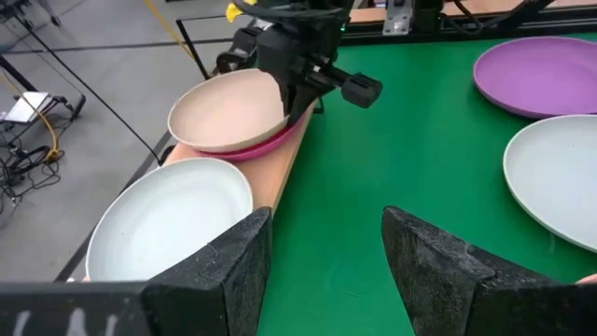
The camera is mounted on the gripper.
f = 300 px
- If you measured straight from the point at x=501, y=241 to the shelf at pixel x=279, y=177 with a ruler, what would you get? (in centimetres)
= 26.1
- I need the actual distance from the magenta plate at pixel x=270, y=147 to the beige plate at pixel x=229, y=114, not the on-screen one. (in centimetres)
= 11.5
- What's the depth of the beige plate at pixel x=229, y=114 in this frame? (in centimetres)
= 47.3
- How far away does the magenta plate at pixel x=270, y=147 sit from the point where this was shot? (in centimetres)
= 40.4
